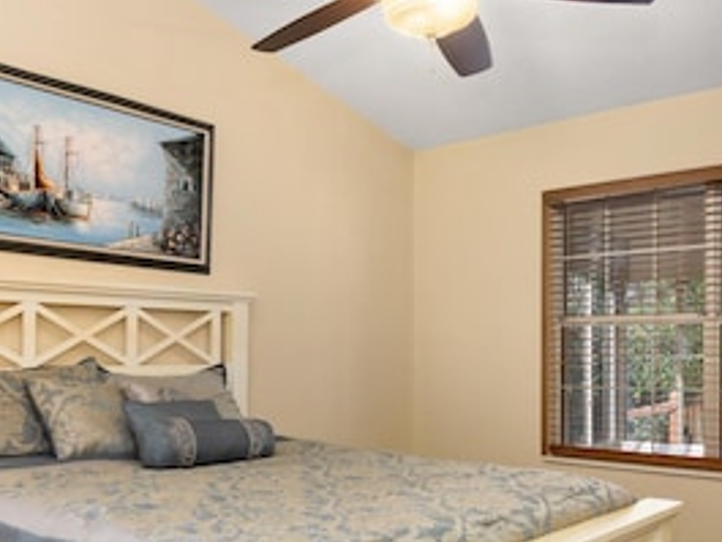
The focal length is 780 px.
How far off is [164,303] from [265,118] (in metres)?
1.12

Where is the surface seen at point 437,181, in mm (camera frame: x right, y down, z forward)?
(482, -530, 4841)

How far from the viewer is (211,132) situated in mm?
3847

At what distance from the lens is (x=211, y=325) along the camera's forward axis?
12.4 feet

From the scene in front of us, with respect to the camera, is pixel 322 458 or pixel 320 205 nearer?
pixel 322 458

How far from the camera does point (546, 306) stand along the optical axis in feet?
13.9

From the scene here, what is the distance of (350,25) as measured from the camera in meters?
3.84

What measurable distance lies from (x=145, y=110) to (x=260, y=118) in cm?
66

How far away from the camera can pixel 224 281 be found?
3.90 metres

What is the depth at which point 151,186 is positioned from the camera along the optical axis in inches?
142

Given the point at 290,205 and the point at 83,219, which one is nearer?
the point at 83,219

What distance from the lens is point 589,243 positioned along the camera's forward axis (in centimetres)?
418

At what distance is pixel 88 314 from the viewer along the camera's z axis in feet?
11.2

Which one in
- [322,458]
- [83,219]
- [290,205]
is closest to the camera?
[322,458]

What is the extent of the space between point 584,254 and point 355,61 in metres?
1.56

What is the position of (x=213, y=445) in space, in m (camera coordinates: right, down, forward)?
(-0.51, 0.62, 2.78)

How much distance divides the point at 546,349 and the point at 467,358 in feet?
1.75

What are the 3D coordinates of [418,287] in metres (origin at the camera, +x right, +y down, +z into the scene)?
(0.37, 0.11, 4.87)

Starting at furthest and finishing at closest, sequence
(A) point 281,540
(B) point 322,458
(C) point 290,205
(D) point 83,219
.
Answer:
(C) point 290,205 > (D) point 83,219 > (B) point 322,458 > (A) point 281,540

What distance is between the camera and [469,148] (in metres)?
4.68

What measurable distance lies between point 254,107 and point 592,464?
2513 millimetres

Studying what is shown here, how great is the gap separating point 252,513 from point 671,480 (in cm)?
260
